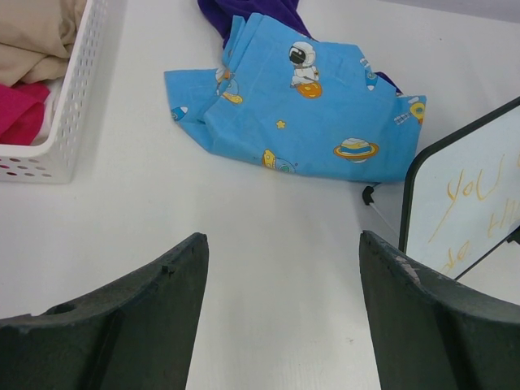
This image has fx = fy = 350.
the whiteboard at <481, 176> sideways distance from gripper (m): 0.18 right
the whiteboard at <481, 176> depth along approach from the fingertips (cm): 13
